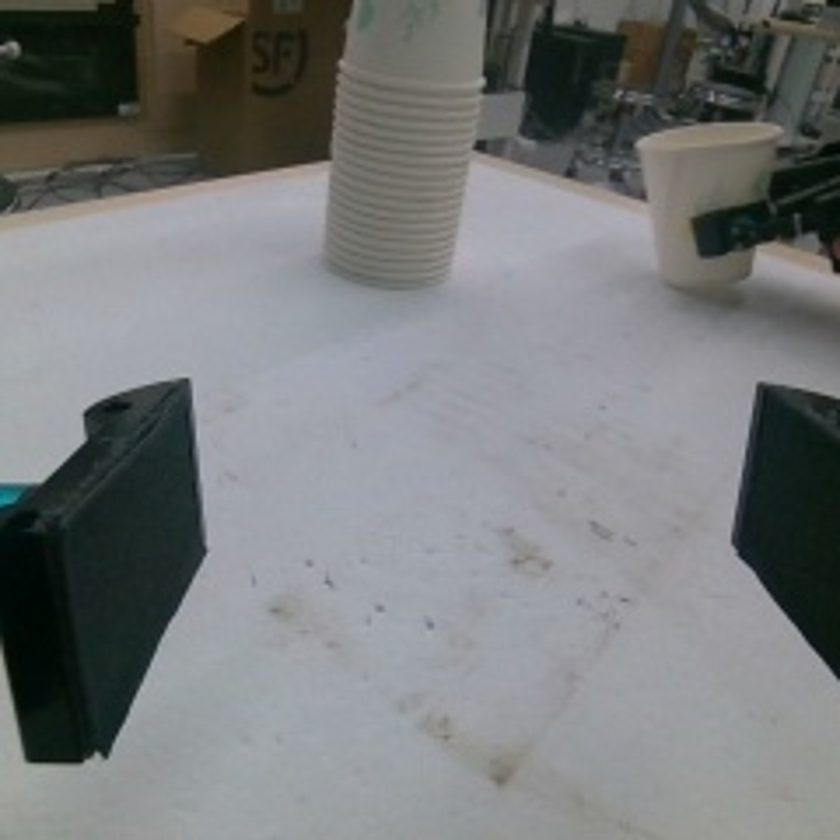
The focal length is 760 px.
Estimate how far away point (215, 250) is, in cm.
41.1
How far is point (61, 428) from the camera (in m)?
0.258
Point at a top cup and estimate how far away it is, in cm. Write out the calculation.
Position in the image: (414, 40)
Endpoints: (348, 42), (481, 42)
Size in pixels = 481 - 348 = 133 px
Physical size ≈ 6.2 cm
Depth = focal length × physical size / size in pixels = 760 × 6.2 / 133 = 35.4 cm
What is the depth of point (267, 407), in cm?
28.6
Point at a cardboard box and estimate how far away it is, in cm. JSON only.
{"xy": [271, 43], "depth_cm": 244.4}
